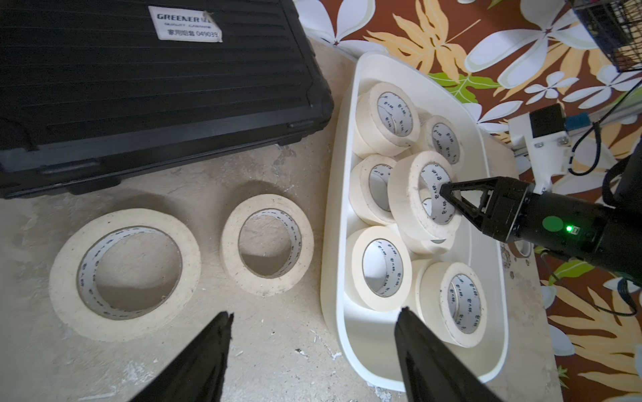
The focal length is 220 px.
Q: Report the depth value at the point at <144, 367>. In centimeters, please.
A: 22.9 centimeters
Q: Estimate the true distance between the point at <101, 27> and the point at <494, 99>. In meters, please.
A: 0.796 meters
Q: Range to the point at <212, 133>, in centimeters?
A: 24.5 centimeters
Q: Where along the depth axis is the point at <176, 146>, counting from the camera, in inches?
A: 9.2 inches
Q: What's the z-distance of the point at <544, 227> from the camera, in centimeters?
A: 23.6 centimeters
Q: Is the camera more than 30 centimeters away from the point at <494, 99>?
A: yes
